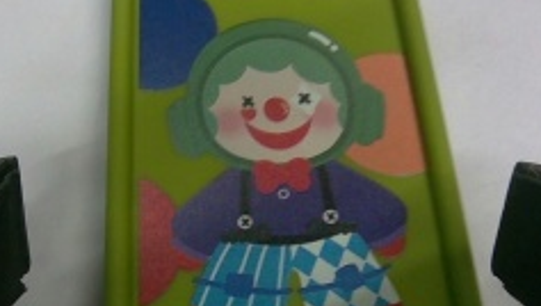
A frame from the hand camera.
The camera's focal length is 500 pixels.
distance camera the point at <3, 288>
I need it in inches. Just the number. 3.1
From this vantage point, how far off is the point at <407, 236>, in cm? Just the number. 10.7
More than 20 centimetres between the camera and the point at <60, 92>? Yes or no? no
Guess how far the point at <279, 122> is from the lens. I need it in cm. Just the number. 11.3
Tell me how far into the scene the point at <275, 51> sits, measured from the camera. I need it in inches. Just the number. 4.7
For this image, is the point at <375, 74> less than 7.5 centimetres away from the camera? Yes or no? no
